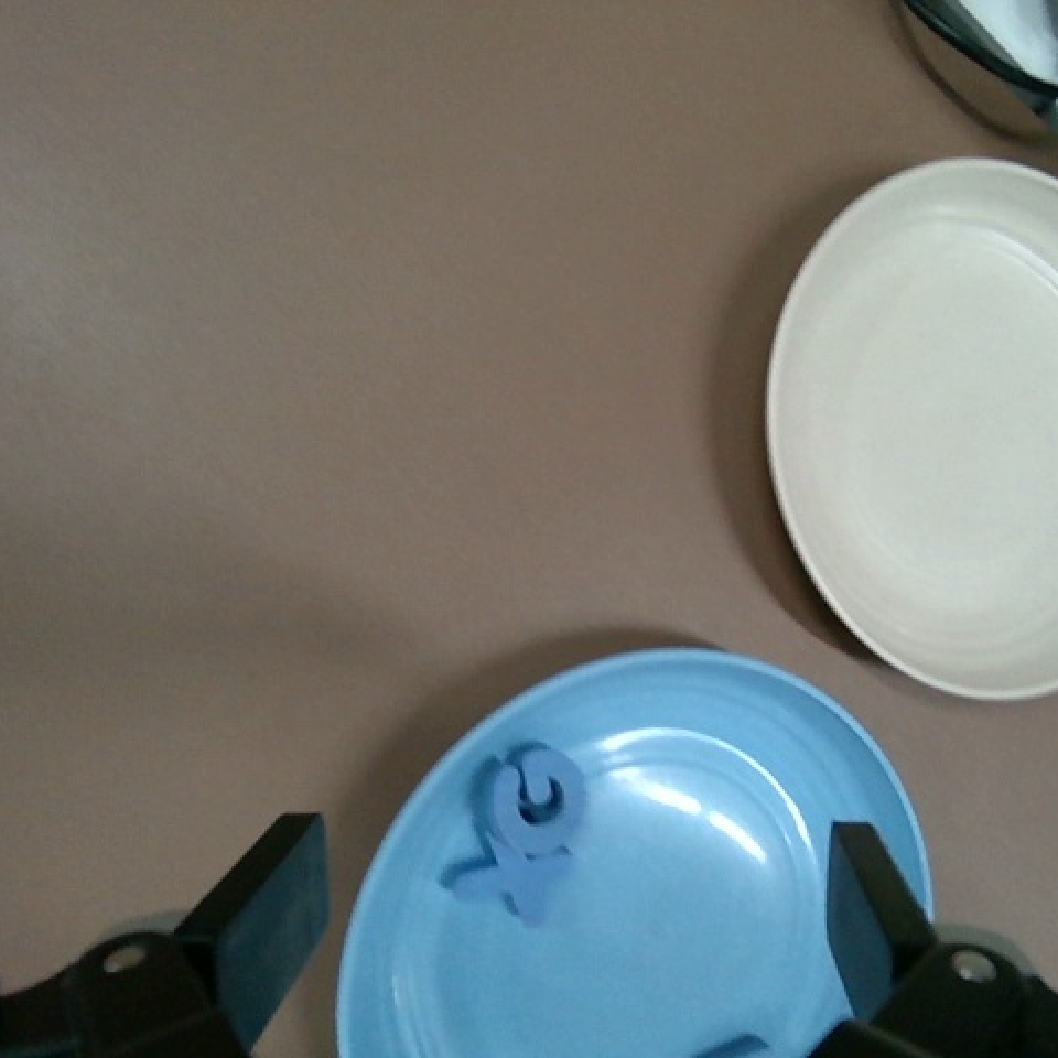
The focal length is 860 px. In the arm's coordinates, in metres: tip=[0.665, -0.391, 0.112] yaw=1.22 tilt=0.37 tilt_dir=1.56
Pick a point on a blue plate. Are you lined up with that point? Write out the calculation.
Blue plate: pixel (649, 951)
Where the gripper would land: (487, 756)
Error right in the image ≈ 0.056 m
Error up in the image ≈ -0.074 m
Image right, in the arm's axes = (cos(yaw), sin(yaw)) = (cos(1.22), sin(1.22)) = (0.344, 0.939)
Image up, in the arm's axes = (-sin(yaw), cos(yaw)) = (-0.939, 0.344)
Move = error right · image right + error up · image up = 0.056 · (0.344, 0.939) + (-0.074) · (-0.939, 0.344) = (0.089, 0.027) m
Goal = tip + move = (0.665, -0.391) + (0.089, 0.027) = (0.754, -0.364) m
Length of the move = √(0.089² + 0.027²) = 0.093 m
Lined up (within 0.02 m)? 0.093 ≥ 0.02, so no
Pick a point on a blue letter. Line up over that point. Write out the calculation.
Blue letter: pixel (523, 829)
Where the gripper would land: (487, 756)
Error right in the image ≈ 0.011 m
Error up in the image ≈ -0.025 m
Image right, in the arm's axes = (cos(yaw), sin(yaw)) = (cos(1.22), sin(1.22)) = (0.344, 0.939)
Image up, in the arm's axes = (-sin(yaw), cos(yaw)) = (-0.939, 0.344)
Move = error right · image right + error up · image up = 0.011 · (0.344, 0.939) + (-0.025) · (-0.939, 0.344) = (0.027, 0.002) m
Goal = tip + move = (0.665, -0.391) + (0.027, 0.002) = (0.692, -0.389) m
Length of the move = √(0.027² + 0.002²) = 0.027 m
Lined up already (within 0.02 m)? 0.027 ≥ 0.02, so no
